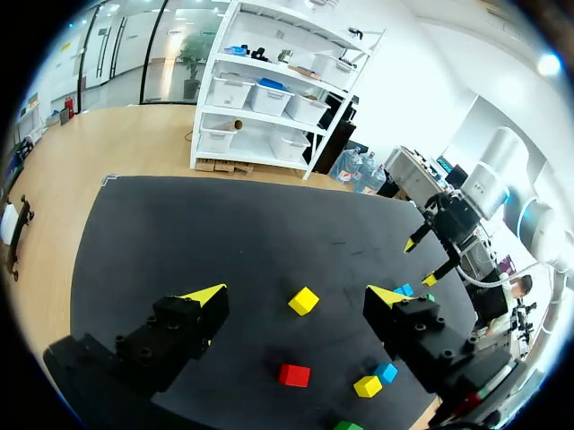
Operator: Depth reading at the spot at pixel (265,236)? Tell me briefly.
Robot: 34.9cm from the camera.
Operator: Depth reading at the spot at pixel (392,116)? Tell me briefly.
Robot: 205.9cm from the camera.
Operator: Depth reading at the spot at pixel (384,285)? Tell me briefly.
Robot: 38.4cm from the camera.
